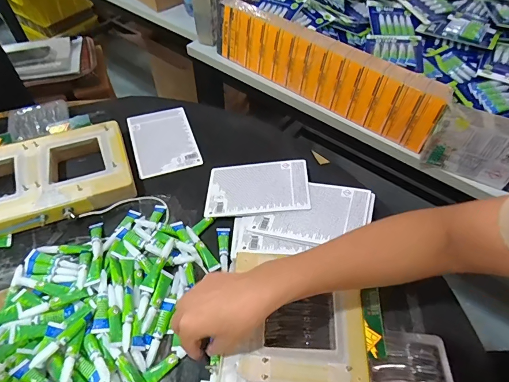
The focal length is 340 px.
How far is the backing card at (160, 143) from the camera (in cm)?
66.6
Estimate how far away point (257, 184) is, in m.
0.57
